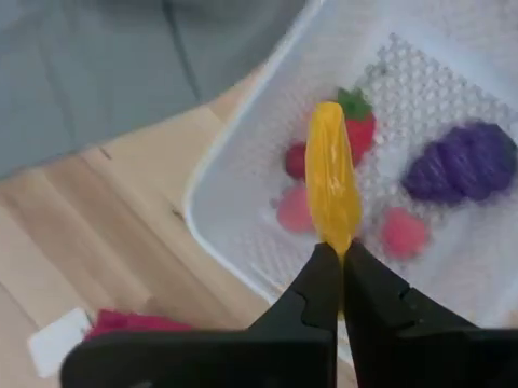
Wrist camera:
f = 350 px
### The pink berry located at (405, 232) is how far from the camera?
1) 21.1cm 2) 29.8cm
1)

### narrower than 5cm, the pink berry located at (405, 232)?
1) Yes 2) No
1)

